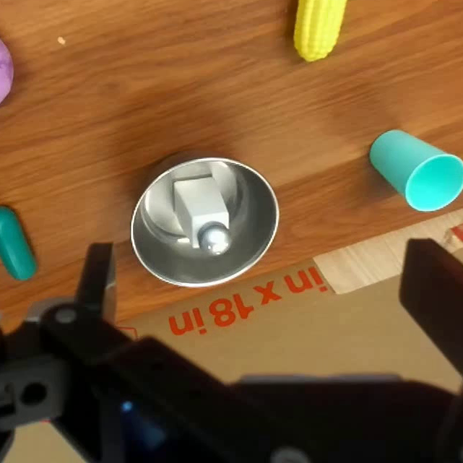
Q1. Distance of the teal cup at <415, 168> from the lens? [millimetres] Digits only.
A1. 406

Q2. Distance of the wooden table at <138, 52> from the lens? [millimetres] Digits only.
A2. 396

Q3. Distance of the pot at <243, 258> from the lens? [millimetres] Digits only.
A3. 464

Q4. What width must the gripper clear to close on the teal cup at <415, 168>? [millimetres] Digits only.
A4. 46

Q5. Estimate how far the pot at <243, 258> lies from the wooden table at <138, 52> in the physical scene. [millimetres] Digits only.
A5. 195

